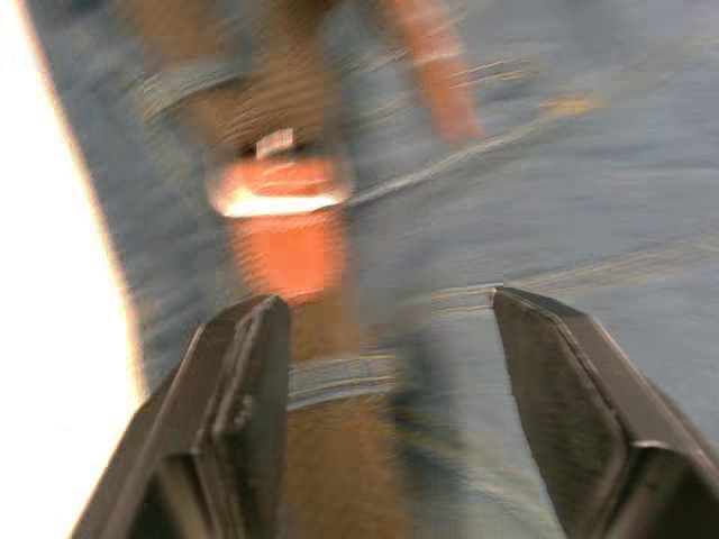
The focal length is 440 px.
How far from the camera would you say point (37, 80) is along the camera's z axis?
0.201m

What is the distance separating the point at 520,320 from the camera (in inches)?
3.45

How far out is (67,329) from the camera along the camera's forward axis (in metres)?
0.151

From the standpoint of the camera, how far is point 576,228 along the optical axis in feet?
0.552

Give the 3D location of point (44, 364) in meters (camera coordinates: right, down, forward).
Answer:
(-0.105, 0.033, 0.147)

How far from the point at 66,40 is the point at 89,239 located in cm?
10.7

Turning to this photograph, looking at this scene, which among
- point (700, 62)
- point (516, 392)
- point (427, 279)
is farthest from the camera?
point (700, 62)

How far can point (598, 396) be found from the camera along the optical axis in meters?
0.064

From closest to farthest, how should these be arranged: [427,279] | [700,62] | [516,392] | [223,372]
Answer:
[223,372] < [516,392] < [427,279] < [700,62]

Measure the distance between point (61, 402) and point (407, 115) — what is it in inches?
6.43

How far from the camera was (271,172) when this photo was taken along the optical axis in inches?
6.00

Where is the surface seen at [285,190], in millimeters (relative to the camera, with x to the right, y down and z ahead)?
(-25, -26, 150)

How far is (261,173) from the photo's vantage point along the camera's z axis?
0.152m

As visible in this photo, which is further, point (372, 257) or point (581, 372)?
point (372, 257)

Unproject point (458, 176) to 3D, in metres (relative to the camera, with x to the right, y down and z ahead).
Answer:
(0.039, -0.035, 0.172)

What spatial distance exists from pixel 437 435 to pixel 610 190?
0.123 meters

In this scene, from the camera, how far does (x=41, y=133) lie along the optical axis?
189mm

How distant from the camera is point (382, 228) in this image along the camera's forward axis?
161 millimetres

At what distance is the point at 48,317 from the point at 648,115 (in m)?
0.255

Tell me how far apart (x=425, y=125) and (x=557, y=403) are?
0.442 feet

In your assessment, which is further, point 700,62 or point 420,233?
point 700,62

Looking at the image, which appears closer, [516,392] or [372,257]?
[516,392]

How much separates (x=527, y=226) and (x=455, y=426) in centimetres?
8.1
